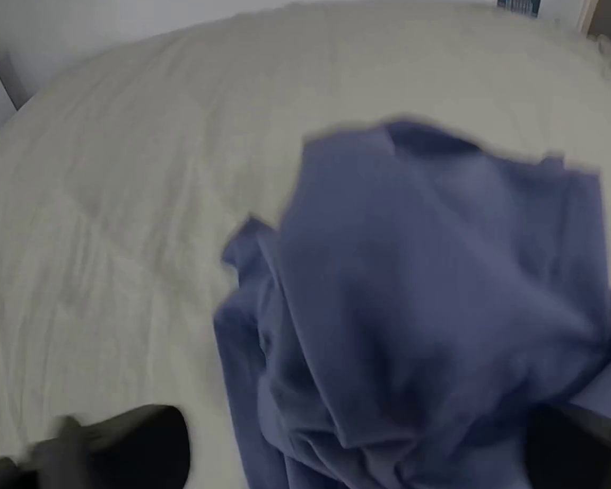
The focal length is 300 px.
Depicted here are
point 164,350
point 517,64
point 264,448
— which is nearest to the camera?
point 264,448

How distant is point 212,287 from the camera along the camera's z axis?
200 mm

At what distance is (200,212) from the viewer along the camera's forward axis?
237 mm

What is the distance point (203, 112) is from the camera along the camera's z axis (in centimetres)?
32.6

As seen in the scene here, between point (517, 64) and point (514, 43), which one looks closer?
point (517, 64)

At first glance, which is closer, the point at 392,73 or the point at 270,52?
the point at 392,73

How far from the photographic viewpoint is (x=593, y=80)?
340mm

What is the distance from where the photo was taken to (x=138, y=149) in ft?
1.004

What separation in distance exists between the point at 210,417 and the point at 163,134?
29.5cm

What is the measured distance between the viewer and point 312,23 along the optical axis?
508mm

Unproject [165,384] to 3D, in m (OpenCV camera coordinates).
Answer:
(-0.092, 0.086, 0.167)

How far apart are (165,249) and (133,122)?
0.242m

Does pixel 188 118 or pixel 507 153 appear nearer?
pixel 507 153

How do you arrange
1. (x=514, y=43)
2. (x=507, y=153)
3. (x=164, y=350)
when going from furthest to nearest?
(x=514, y=43)
(x=507, y=153)
(x=164, y=350)

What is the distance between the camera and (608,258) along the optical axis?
168 mm

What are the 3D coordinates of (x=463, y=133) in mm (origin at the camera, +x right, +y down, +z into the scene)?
(154, -115, 259)

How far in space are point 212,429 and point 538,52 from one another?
2.490 feet

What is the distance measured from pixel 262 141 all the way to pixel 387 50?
0.277 m

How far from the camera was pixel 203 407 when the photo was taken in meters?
0.158

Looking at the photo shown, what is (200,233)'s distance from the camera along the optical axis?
226 mm

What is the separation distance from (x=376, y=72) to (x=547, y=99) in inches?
9.76

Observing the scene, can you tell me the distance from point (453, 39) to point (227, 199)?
495 mm

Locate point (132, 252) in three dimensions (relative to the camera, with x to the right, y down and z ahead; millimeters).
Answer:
(-143, 5, 225)
